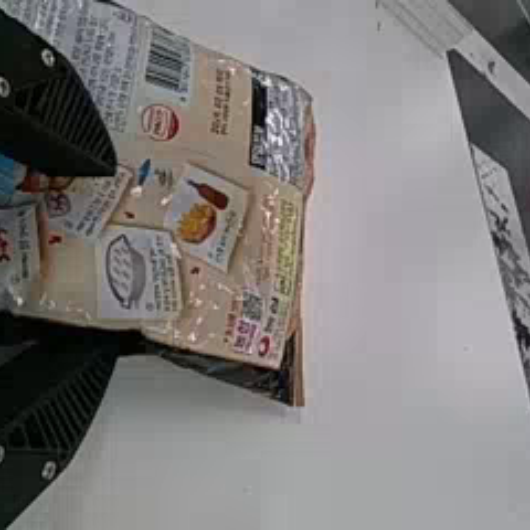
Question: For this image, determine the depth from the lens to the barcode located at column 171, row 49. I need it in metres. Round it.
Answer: 0.20 metres.

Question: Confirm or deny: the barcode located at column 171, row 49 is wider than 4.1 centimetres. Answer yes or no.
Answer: No.

